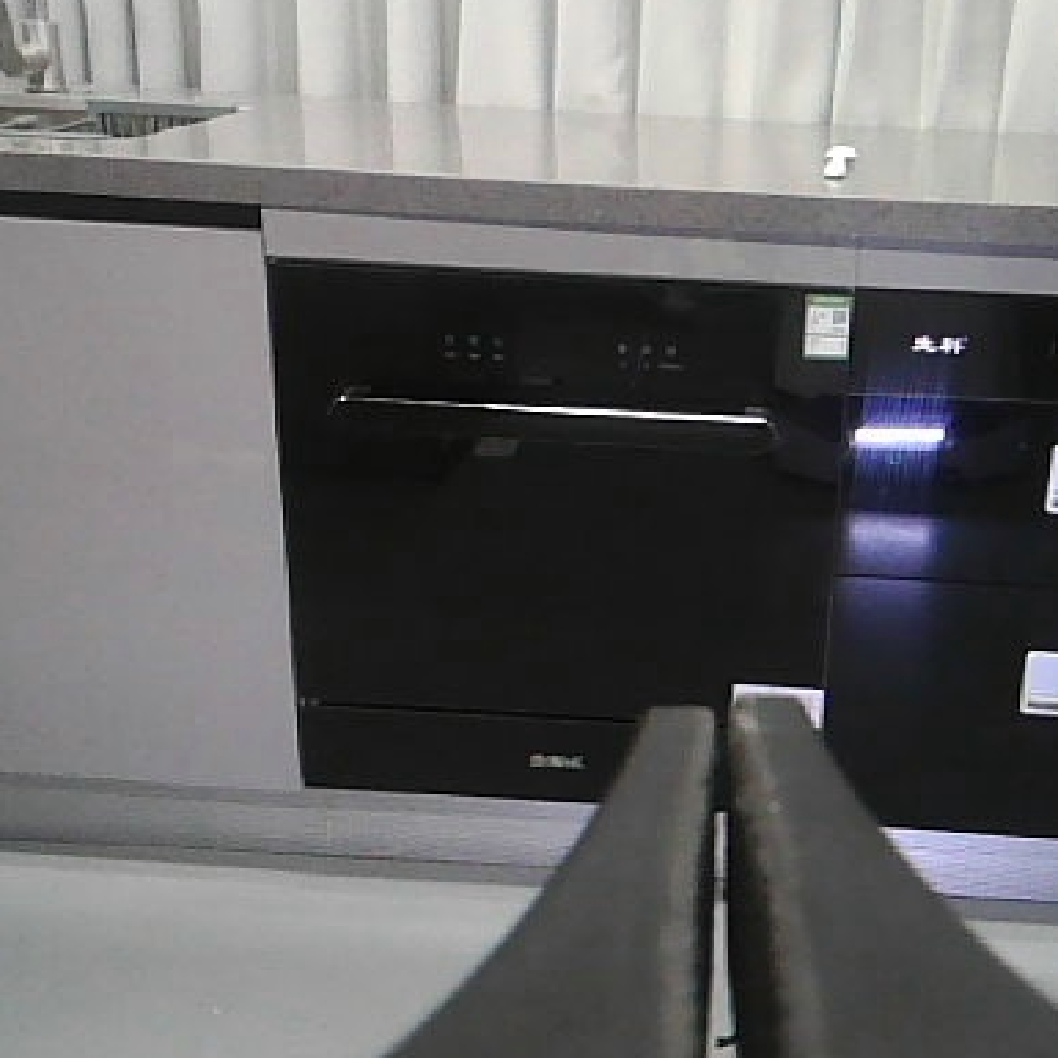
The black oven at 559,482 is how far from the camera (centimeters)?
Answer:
141.4
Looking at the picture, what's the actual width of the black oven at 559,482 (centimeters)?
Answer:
56.9
